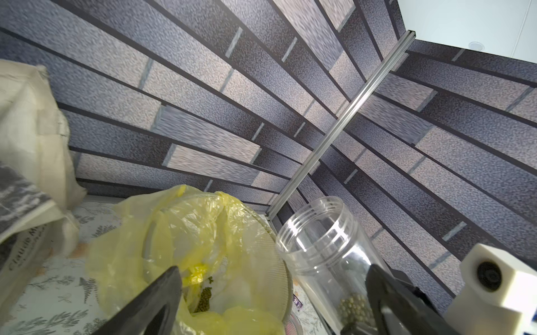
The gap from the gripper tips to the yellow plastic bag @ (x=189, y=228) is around nine inches.
